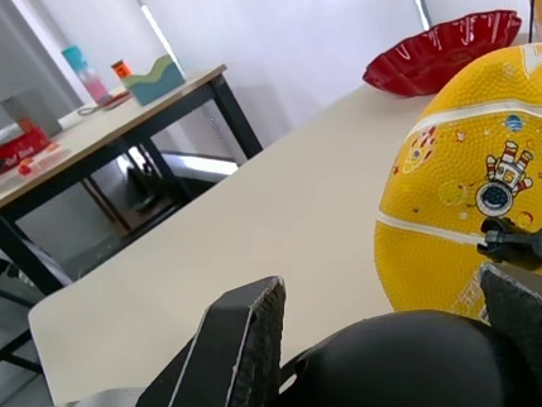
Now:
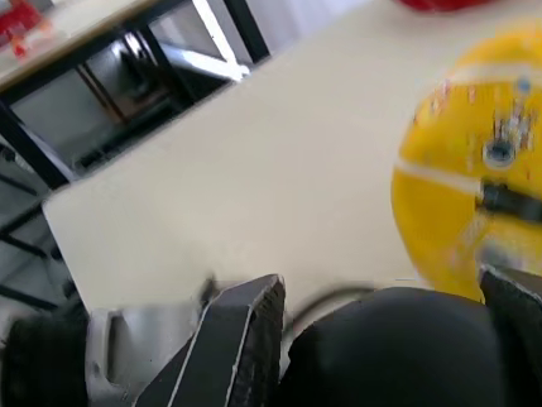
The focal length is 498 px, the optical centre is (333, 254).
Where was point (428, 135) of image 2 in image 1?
[413, 185]
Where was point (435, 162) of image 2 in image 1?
[423, 214]
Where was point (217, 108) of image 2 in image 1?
[209, 198]
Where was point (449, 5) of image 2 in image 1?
[430, 86]
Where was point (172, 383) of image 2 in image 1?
on the gripper
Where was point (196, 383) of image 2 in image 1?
on the gripper
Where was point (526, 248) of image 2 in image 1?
out of view
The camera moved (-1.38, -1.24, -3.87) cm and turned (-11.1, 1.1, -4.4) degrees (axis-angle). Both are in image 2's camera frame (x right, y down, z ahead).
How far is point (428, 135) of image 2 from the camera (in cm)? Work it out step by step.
Match in image 1: (413, 185)
Lens distortion: small
Corrected for the turn = (413, 185) rotated by (11.1, -1.1, 4.4) degrees = (416, 90)
Shift in y = 90 - 135 = -45 px
Pixels from centre = 90 - 254 = -164 px
Depth = (focal length * move down - pixels from centre * move ahead) / shift = (498 * (-1.24) - (-164) * (-3.87)) / (-45) = (-617.52 - 634.68) / (-45) = -1252.2 / (-45) = 27.8 cm
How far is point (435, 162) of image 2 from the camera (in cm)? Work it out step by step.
Match in image 1: (423, 214)
Lens distortion: small
Corrected for the turn = (423, 214) rotated by (11.1, -1.1, 4.4) degrees = (423, 122)
Shift in y = 122 - 162 = -40 px
Pixels from centre = 122 - 254 = -132 px
Depth = (focal length * move down - pixels from centre * move ahead) / shift = (498 * (-1.24) - (-132) * (-3.87)) / (-40) = (-617.52 - 510.84) / (-40) = -1128.36 / (-40) = 28.2 cm
